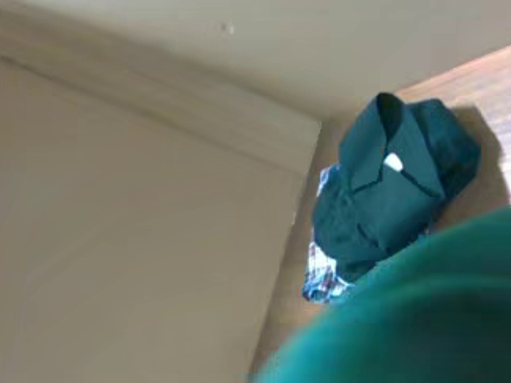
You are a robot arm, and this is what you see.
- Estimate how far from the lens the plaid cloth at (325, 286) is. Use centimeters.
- 67.8 cm
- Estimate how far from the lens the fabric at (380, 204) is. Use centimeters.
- 55.6 cm
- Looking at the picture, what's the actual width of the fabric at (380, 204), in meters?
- 0.216 m
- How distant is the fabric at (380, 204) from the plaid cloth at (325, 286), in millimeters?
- 160 mm
